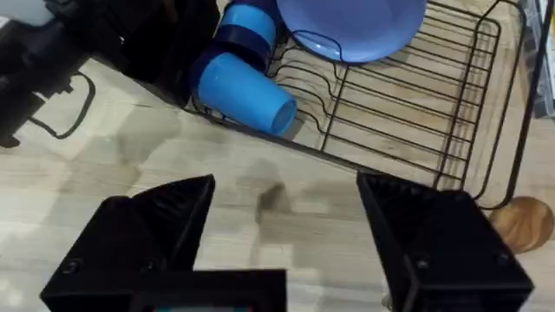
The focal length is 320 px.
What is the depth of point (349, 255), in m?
0.429
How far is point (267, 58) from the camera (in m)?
0.407
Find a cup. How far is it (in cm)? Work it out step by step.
Position in the image: (231, 87)
Edge pixels: (195, 63), (289, 125)
Size in pixels = √((289 - 195)² + (125 - 63)²) = 113 px
Actual size ≈ 13.4 cm
Depth = focal length × actual size / size in pixels = 320 × 13.4 / 113 = 37.9 cm
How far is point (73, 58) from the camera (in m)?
0.263
